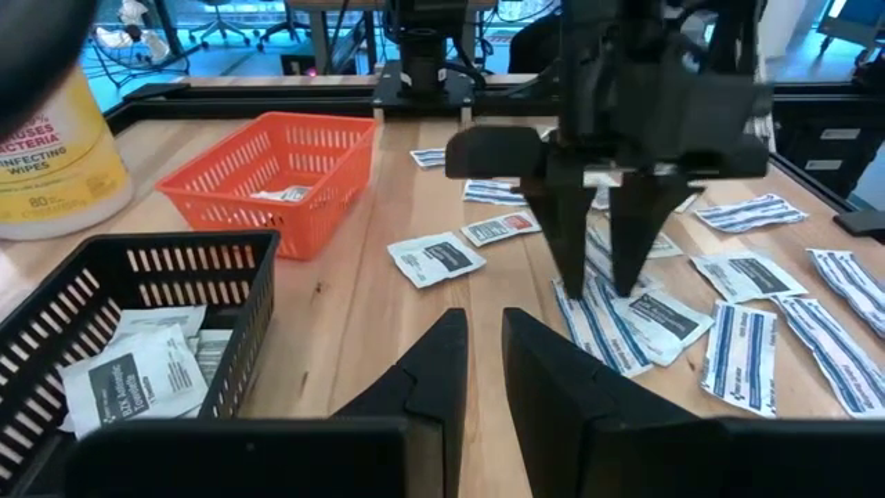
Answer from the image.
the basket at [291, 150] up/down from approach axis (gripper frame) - 2mm up
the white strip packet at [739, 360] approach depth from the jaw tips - 120mm
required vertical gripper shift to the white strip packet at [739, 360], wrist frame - 87mm down
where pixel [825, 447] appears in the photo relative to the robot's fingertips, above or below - below
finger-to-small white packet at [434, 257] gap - 221mm
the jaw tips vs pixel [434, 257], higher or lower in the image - lower
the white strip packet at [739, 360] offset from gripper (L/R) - 156mm to the right
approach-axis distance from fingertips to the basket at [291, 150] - 340mm
